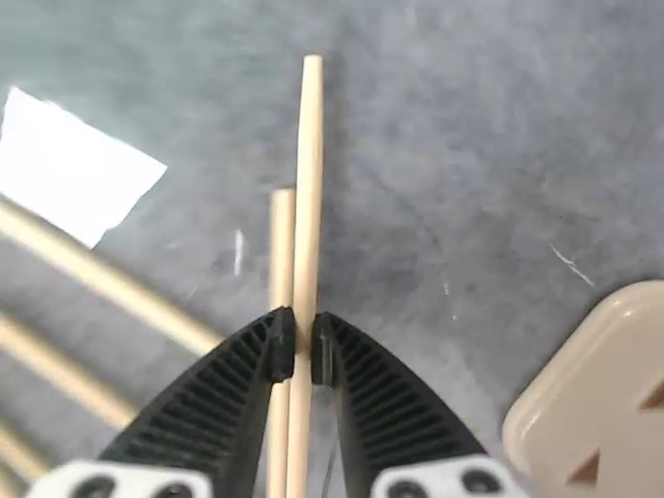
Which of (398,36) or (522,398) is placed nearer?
(398,36)

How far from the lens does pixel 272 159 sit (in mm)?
124

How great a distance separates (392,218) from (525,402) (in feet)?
0.232

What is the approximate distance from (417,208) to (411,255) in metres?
0.014

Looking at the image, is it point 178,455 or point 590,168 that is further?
point 590,168

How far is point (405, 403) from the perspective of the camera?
0.095m

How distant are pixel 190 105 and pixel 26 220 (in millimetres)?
56

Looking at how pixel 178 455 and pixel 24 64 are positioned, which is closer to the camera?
pixel 178 455

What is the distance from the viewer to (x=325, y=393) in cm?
14.1

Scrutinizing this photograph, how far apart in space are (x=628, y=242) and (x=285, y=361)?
9.9 centimetres

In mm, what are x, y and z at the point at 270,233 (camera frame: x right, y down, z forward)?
(-15, -3, 131)

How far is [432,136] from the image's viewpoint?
0.121m

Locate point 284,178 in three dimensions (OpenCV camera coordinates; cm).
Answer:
(-1.1, -1.7, 12.5)

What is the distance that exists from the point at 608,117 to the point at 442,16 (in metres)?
0.049

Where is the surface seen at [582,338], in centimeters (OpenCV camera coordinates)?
(7.4, 2.8, 13.7)

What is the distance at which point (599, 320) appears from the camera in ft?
0.443

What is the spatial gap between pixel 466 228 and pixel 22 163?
4.66 inches

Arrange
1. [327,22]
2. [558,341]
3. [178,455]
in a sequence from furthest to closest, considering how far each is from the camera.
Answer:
[558,341]
[327,22]
[178,455]

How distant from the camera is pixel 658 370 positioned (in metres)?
0.133

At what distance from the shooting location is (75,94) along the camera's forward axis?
0.385 ft

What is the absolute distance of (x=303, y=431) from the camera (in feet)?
0.440

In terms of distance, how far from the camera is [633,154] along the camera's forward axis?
0.122 meters

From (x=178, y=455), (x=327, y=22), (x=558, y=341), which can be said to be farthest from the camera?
(x=558, y=341)
